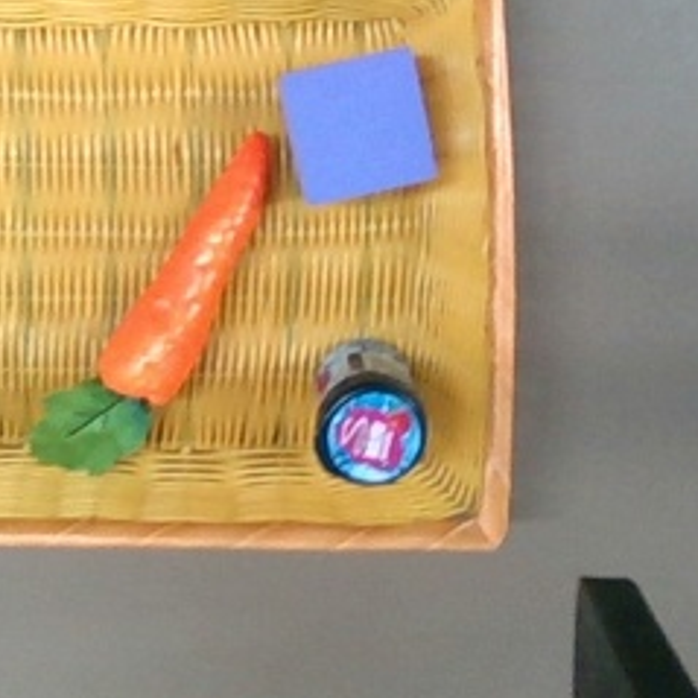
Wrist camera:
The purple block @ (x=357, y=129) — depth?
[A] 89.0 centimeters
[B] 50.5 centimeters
B
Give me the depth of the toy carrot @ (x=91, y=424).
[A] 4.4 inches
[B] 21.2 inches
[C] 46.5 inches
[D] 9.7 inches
B
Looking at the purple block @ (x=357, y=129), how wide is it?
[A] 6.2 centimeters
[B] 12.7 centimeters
A
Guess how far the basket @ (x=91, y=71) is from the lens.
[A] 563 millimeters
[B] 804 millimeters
A
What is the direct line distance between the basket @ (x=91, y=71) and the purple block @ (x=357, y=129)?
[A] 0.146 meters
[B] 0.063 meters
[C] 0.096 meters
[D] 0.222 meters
A
